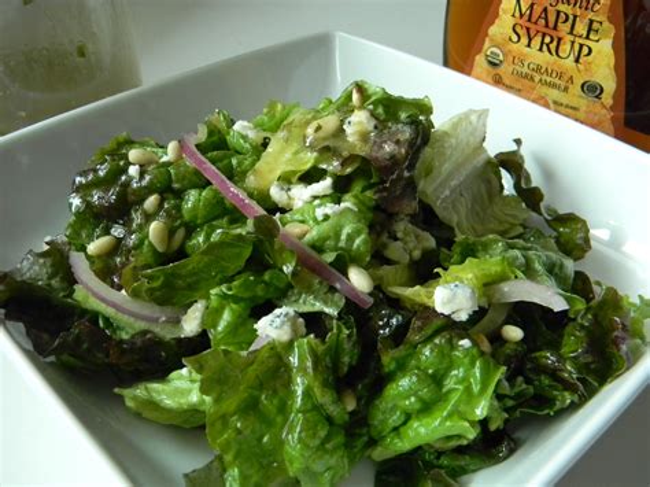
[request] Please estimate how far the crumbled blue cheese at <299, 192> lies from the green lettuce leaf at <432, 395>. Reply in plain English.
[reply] roughly 7.8 centimetres
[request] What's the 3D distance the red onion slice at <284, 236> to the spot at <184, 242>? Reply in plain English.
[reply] Looks like 3.8 centimetres.
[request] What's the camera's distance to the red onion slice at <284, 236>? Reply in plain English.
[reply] I'd say 34.1 centimetres.
